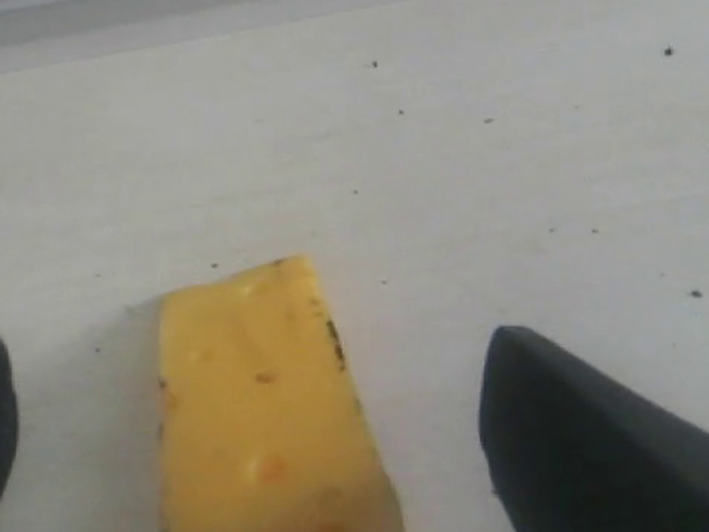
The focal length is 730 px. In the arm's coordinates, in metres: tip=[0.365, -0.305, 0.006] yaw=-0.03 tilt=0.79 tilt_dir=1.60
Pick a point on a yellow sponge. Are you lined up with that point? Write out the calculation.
Yellow sponge: pixel (273, 465)
Going straight down, the gripper lands at: (257, 432)
Offset right in the image ≈ 0.003 m
Offset up in the image ≈ -0.008 m
Image right, in the arm's axes = (cos(yaw), sin(yaw)) = (cos(-0.03), sin(-0.03)) = (1.000, -0.030)
Image up, in the arm's axes = (-sin(yaw), cos(yaw)) = (0.030, 1.000)
Move = offset right × image right + offset up × image up = 0.003 × (1.000, -0.030) + (-0.008) × (0.030, 1.000) = (0.003, -0.008) m
Target = tip + move = (0.365, -0.305) + (0.003, -0.008) = (0.368, -0.313) m
Length of the move = √(0.003² + (-0.008)²) = 0.009 m
Lined up (within 0.02 m)? 0.009 < 0.02, so yes
